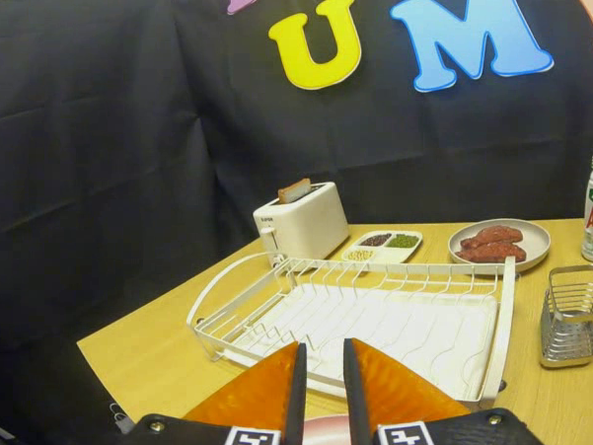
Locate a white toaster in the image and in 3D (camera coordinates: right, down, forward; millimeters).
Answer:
[301,220], at (10, -5, 680)

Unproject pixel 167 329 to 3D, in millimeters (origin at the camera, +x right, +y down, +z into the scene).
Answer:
(-256, 238, 568)

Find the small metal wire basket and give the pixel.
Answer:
(574, 317)

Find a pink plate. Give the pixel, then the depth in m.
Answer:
(323,444), 0.232 m

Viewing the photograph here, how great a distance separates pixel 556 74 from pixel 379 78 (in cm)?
46.5

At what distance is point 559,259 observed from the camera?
42.4 cm

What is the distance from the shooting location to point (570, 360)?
0.213m

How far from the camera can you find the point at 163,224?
110.4 centimetres

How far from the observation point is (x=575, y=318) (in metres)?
0.208

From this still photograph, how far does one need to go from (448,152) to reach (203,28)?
1.082m

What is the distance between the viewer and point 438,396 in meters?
0.085

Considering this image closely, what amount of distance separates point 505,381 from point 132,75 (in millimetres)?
1402

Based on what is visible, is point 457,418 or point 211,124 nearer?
point 457,418

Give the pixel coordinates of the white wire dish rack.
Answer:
(504,321)

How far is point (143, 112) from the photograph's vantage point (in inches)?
40.97

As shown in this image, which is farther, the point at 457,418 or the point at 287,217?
the point at 287,217

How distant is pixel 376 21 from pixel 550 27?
0.464m

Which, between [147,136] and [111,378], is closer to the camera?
[111,378]

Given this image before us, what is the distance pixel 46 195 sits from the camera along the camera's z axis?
2.620 feet

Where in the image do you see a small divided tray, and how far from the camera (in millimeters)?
[384, 246], 696 millimeters

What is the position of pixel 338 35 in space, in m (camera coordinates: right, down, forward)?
(0.110, -0.611, 0.769)

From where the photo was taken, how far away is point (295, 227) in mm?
672
